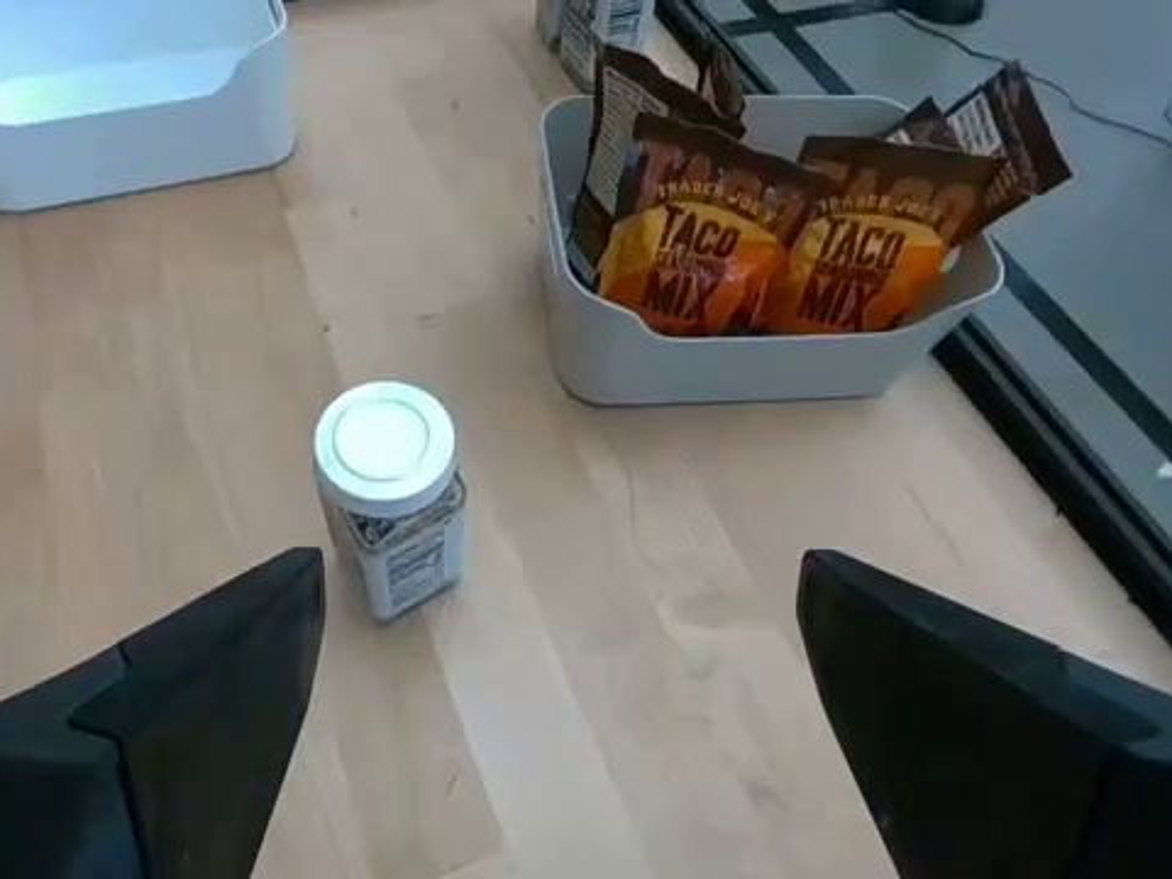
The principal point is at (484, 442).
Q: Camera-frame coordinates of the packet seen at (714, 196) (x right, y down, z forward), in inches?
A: (3.7, -4.0, 12.9)
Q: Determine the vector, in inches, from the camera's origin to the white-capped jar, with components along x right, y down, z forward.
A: (-1.2, 0.4, 9.6)
